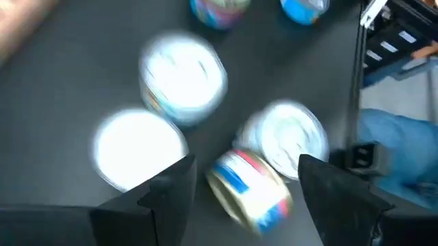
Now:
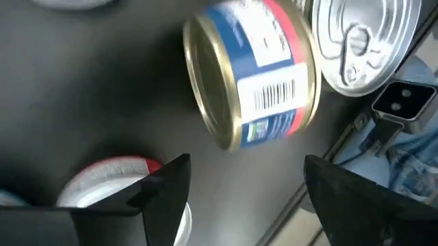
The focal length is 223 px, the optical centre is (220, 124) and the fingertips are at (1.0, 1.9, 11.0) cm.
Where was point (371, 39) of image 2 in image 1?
[302, 147]
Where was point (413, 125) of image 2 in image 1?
[378, 171]
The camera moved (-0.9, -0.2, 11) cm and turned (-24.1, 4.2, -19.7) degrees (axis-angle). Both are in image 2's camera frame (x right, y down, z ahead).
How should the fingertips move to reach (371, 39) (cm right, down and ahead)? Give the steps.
In image 1: (302, 147)
Lens distortion: small
Without the rotation = (302, 147) rotated by (24.1, -4.2, 19.7) degrees = (289, 77)
Parallax in x = 289 - 371 = -82 px
Pixels from centre = 289 - 220 = 69 px
Depth = (focal length * move right - pixels from centre * move ahead) / parallax = (223 * (-0.9) - 69 * 11) / (-82) = (-200.7 - 759) / (-82) = -959.7 / (-82) = 11.7 cm
Right of the camera ~ 8.1 cm
Down from the camera ~ -4.5 cm
From the fingertips = (right, down, depth) - fingertips = (8.1, -4.5, 11.7) - (1.0, 1.9, 11.0) = (7.1, -6.4, 0.7) cm
If I closed now, would that point be between the fingertips? no
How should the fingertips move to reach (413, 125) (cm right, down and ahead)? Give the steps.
In image 1: (378, 171)
Lens distortion: small
Without the rotation = (378, 171) rotated by (24.1, -4.2, 19.7) degrees = (341, 122)
Parallax in x = 341 - 413 = -72 px
Pixels from centre = 341 - 220 = 121 px
Depth = (focal length * move right - pixels from centre * move ahead) / parallax = (223 * (-0.9) - 121 * 11) / (-72) = (-200.7 - 1331) / (-72) = -1531.7 / (-72) = 21.3 cm
Right of the camera ~ 18.7 cm
Down from the camera ~ 0.0 cm
From the fingertips = (right, down, depth) - fingertips = (18.7, 0.0, 21.3) - (1.0, 1.9, 11.0) = (17.7, -1.9, 10.3) cm
If I closed now, would that point be between the fingertips? no
